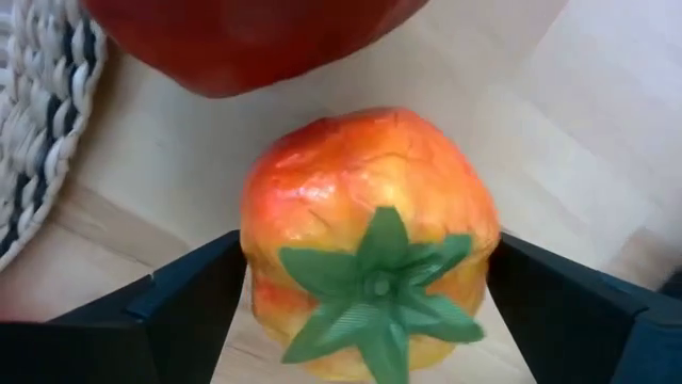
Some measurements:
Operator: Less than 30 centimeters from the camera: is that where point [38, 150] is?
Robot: yes
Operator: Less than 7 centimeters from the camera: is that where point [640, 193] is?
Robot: no
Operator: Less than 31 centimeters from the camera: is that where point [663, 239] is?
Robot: yes
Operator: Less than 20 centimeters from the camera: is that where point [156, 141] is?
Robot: yes
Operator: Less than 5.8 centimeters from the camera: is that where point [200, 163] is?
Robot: no
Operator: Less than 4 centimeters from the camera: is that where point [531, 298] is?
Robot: no
